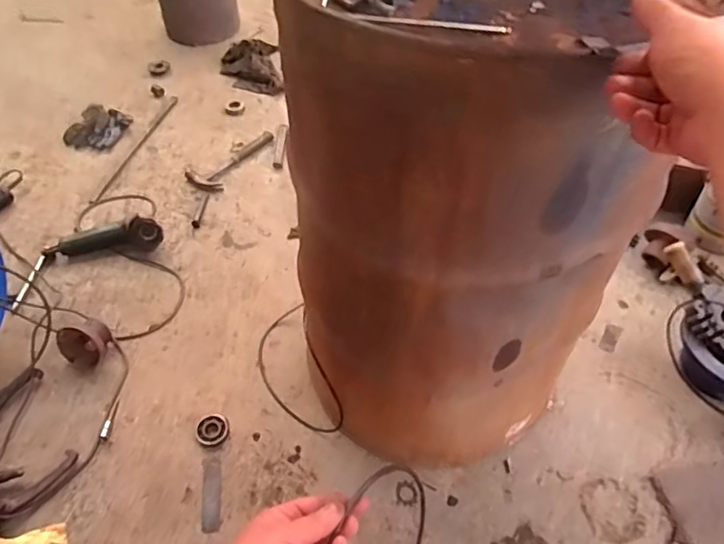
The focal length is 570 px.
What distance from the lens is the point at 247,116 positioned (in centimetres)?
197.7

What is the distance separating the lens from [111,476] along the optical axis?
3.787 ft

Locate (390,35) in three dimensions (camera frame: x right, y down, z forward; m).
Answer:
(0.025, -0.217, 0.541)

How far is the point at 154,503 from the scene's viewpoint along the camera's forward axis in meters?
1.119

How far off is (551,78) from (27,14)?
2.577 m

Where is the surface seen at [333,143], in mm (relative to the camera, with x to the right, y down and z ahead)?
(-36, -155, 699)

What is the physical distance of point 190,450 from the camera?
1198mm

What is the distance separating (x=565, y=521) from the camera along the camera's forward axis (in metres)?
1.123

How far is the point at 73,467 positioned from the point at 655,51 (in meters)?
1.241

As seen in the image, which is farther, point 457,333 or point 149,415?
point 149,415

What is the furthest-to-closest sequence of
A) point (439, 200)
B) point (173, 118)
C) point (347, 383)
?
point (173, 118), point (347, 383), point (439, 200)

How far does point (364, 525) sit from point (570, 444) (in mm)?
471

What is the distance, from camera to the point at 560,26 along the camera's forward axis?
578 millimetres

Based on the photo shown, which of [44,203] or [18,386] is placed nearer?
[18,386]

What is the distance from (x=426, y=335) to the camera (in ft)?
2.728

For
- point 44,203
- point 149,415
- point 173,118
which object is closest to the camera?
point 149,415

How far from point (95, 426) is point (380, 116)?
1.005m

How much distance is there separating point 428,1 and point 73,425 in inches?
44.85

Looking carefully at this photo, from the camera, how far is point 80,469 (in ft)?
3.803

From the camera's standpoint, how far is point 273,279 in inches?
59.37

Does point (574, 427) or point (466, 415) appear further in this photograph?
point (574, 427)

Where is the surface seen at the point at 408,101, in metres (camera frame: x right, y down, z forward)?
(0.044, -0.167, 0.577)

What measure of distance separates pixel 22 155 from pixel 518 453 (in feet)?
5.660
